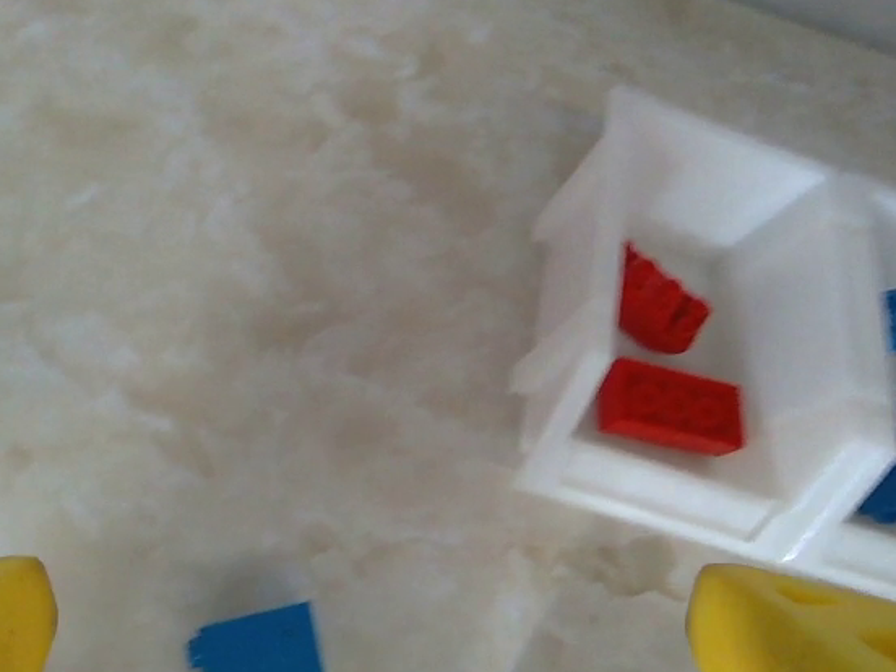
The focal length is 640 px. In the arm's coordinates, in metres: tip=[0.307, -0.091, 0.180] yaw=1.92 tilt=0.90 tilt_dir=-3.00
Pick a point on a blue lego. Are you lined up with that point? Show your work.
Blue lego: at (258, 663)
Where the gripper would land if it went straight down: (265, 621)
Error right in the image ≈ -0.002 m
Error up in the image ≈ -0.013 m
Image right, in the arm's axes = (cos(yaw), sin(yaw)) = (cos(1.92), sin(1.92)) = (-0.342, 0.940)
Image up, in the arm's axes = (-sin(yaw), cos(yaw)) = (-0.940, -0.342)
Move = error right × image right + error up × image up = -0.002 × (-0.342, 0.940) + (-0.013) × (-0.940, -0.342) = (0.013, 0.003) m
Target = tip + move = (0.307, -0.091) + (0.013, 0.003) = (0.320, -0.088) m
Distance to move = √(0.013² + 0.003²) = 0.013 m
Lined up (within 0.02 m)? 0.013 < 0.02, so yes
